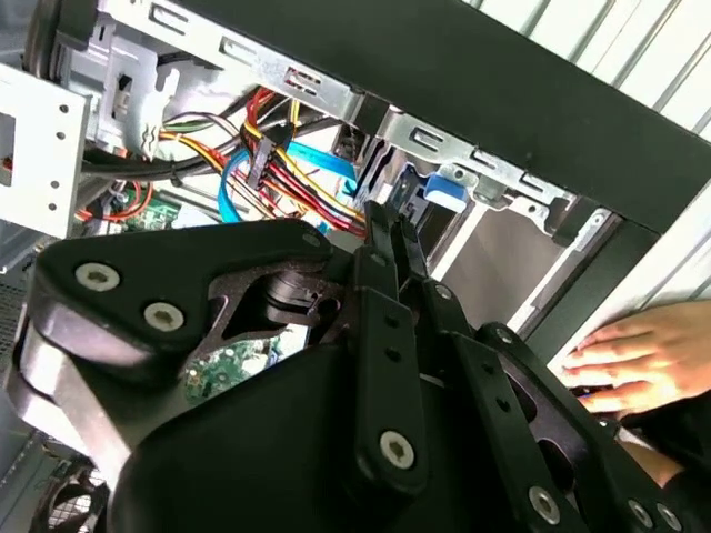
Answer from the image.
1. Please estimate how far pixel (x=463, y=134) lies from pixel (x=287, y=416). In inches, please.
Looks like 4.6 inches.
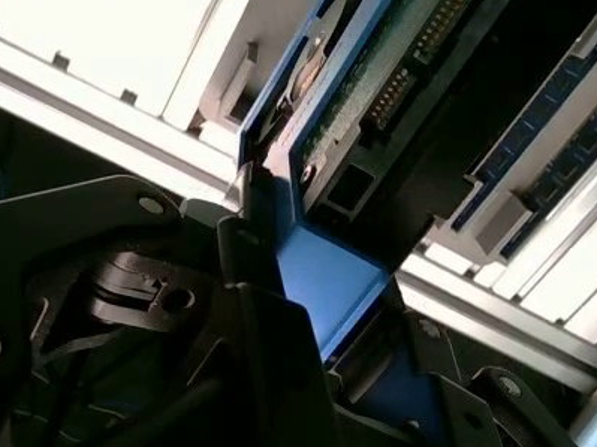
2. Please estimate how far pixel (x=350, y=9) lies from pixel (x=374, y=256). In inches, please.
Looks like 3.7 inches.
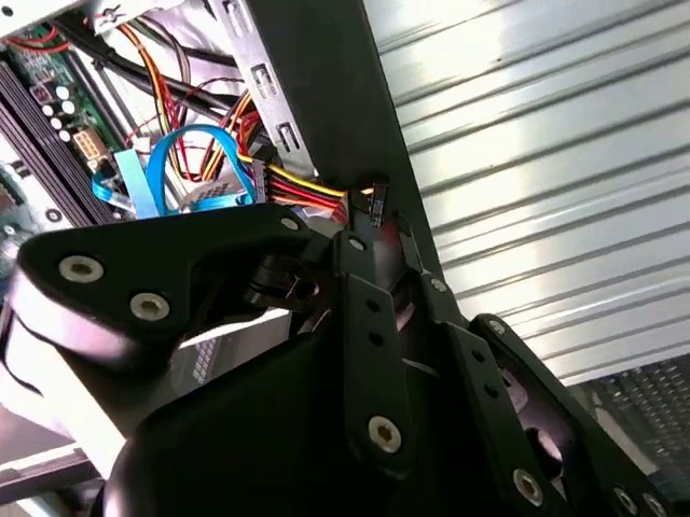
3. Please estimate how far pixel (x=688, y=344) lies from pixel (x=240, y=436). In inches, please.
Looks like 22.4 inches.
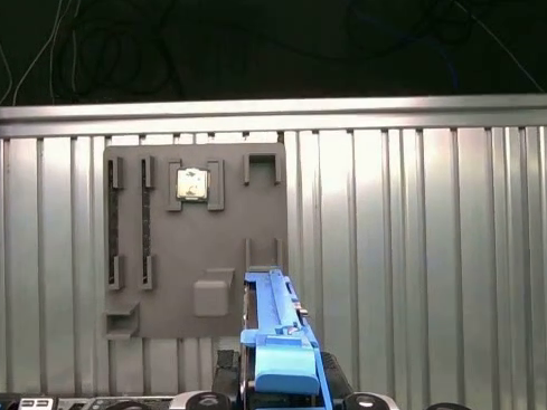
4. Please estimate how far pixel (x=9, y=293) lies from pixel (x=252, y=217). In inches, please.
Looks like 11.5 inches.
